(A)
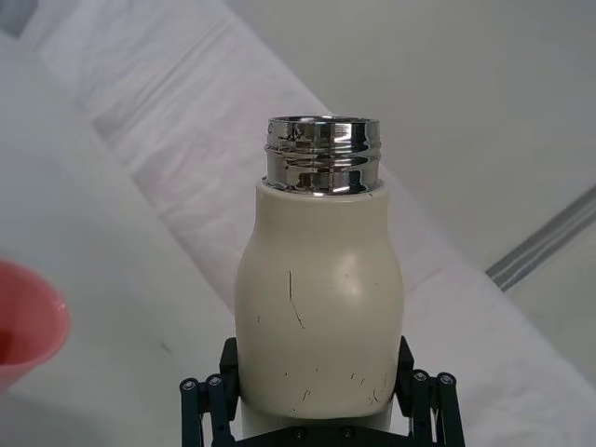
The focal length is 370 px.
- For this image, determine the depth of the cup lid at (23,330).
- 20.6 centimeters.
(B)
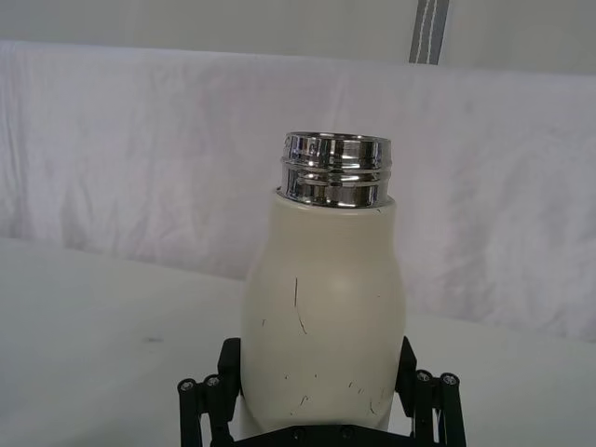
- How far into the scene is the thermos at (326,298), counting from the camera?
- 12.6 centimeters.
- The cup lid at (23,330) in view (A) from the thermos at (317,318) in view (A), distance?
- 18.3 centimeters.
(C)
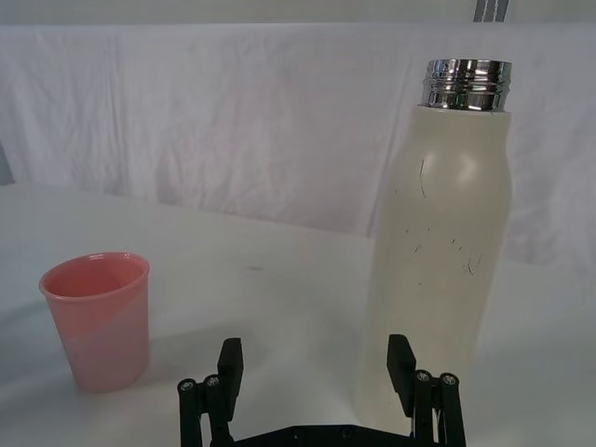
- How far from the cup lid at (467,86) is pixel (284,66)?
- 47.2 centimeters.
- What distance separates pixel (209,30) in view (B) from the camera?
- 73.9 centimeters.
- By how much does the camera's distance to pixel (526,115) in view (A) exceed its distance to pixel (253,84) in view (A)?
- 9.8 centimeters.
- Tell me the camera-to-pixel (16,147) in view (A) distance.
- 41.9 centimeters.
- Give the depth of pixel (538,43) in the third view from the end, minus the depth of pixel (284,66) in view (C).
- 11.4 centimeters.
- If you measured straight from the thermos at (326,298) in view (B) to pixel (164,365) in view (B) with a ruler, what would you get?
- 27.1 centimeters.
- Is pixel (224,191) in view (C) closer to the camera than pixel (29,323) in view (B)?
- Nope.
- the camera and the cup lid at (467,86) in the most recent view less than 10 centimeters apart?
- Nope.
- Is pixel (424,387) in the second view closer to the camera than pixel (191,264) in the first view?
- Yep.
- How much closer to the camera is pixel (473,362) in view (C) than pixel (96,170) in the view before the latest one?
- 28.7 centimeters.
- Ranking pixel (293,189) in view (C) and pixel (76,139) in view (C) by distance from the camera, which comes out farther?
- Pixel (76,139) in view (C).
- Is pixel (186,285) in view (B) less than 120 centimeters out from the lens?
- Yep.
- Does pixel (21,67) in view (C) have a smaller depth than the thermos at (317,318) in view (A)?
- Nope.
